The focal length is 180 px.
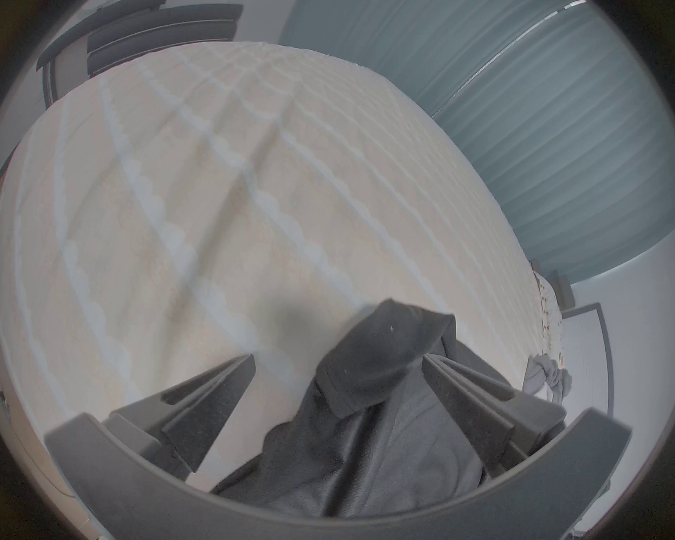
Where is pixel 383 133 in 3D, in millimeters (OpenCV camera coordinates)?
(85, -251, 283)

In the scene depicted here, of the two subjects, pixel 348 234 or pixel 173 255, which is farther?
pixel 348 234

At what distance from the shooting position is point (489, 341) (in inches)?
9.25

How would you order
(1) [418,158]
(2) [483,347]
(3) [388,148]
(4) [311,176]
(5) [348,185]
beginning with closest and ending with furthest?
(4) [311,176]
(5) [348,185]
(2) [483,347]
(3) [388,148]
(1) [418,158]

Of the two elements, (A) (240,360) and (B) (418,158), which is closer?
(A) (240,360)

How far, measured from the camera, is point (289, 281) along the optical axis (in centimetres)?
12.3

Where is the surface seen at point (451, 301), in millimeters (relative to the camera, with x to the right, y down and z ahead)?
(145, 40, 206)

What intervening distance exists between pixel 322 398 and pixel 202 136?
0.768 ft

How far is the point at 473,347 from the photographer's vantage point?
0.205 metres

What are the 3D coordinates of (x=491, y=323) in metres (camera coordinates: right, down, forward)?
(0.275, 0.096, 0.256)

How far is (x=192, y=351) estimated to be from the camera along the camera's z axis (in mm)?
82

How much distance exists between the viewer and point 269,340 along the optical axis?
10.5 cm

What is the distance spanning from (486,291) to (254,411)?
379mm

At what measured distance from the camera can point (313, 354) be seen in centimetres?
11.5

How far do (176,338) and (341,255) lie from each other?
0.425 feet

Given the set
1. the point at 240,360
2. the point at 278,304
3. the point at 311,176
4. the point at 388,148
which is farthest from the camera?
the point at 388,148

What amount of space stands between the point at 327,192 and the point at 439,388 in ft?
0.562

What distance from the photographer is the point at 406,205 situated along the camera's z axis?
8.81 inches

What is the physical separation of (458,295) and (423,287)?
80 millimetres

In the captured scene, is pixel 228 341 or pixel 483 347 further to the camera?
pixel 483 347

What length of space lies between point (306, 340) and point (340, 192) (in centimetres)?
14.0

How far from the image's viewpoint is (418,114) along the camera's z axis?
0.575 metres

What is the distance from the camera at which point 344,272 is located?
146mm
